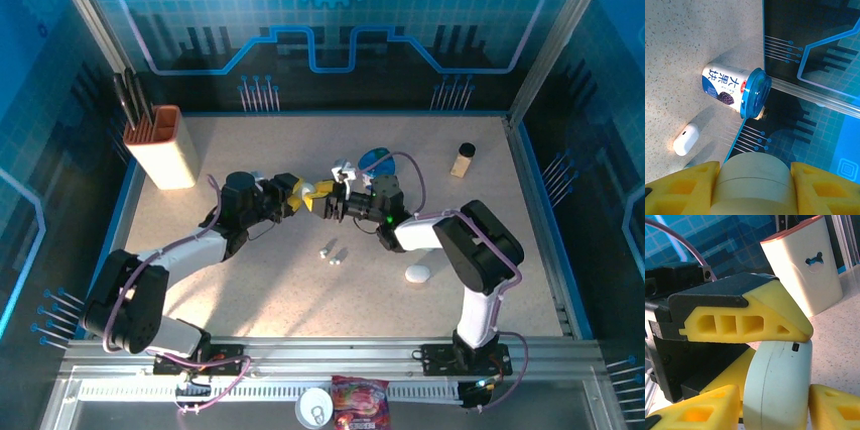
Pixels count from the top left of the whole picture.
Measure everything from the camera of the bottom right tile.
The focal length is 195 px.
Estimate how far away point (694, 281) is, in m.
0.13
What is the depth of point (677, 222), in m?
0.53
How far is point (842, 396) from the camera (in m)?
0.08
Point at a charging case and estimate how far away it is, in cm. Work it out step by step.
Pixel: (777, 389)
Opposite edges: (744, 386), (808, 391)
Apparent span = √((808 - 744)² + (391 - 386)²) = 64 px
True span ≈ 2.6 cm
Distance from the camera = focal length · true span / apparent span = 195 · 2.6 / 64 = 7.9 cm
